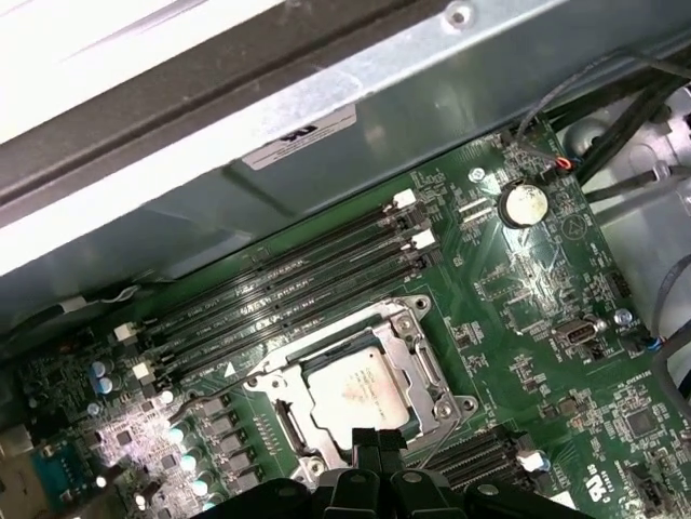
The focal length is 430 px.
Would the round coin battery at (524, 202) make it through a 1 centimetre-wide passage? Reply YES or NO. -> NO.
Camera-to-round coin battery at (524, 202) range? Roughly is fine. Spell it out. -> Twenty-one centimetres.
